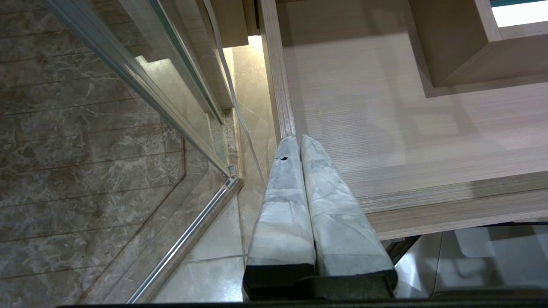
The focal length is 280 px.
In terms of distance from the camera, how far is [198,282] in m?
0.62

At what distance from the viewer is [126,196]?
654 millimetres

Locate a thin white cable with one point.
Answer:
[233,99]

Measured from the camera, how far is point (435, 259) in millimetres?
406

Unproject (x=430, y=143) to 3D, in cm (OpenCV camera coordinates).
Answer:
(24.5, -2.6, 43.1)

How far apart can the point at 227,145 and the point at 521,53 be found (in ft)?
1.78

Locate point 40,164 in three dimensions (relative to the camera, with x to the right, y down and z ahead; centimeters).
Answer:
(-57.0, 1.0, 68.4)

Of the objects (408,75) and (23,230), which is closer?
(408,75)

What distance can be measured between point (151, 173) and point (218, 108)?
0.23 m

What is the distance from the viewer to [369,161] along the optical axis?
1.396ft

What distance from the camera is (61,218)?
0.65 metres

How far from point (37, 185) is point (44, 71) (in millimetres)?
316

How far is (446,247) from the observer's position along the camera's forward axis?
409 mm

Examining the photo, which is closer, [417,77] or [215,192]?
[417,77]

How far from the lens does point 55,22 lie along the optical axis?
69.2cm

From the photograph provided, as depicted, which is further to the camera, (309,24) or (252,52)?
(252,52)

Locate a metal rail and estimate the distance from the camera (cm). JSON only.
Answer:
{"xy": [179, 243], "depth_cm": 60.8}

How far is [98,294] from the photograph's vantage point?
60.7 cm

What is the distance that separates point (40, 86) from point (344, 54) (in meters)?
0.79
